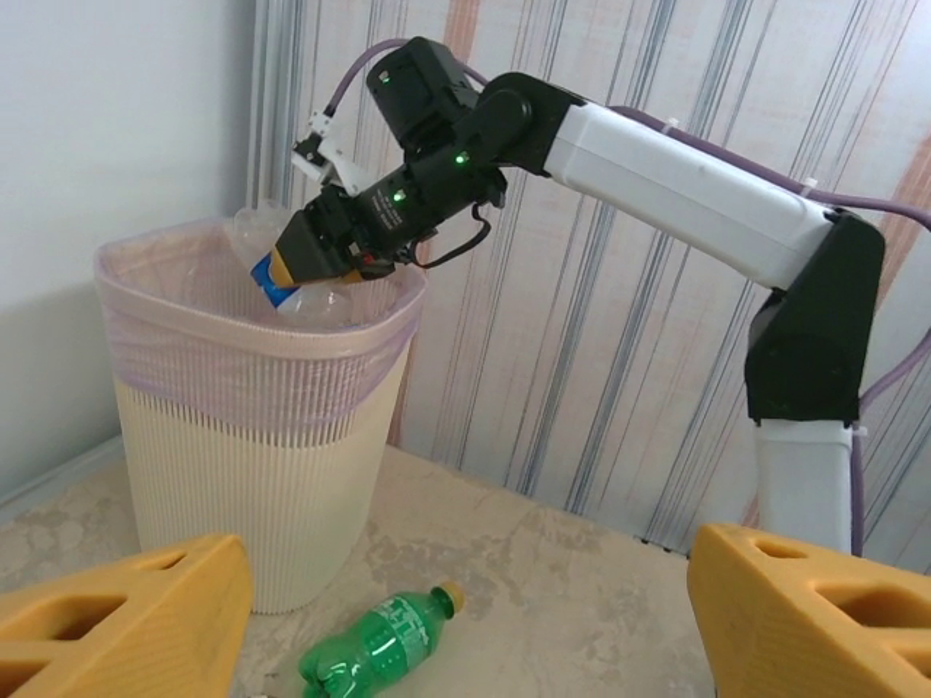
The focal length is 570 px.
As a diptych made by cutting this image in two, which panel shows the bin at (x=256, y=418), left or right? Left
Should a hand pushing the green bottle at (x=357, y=662) toward the gripper rest on its left side, camera's view? Yes
To approach the green bottle at (x=357, y=662) from its side facing toward the gripper, should you come in from the left or right, in the camera's view? Right
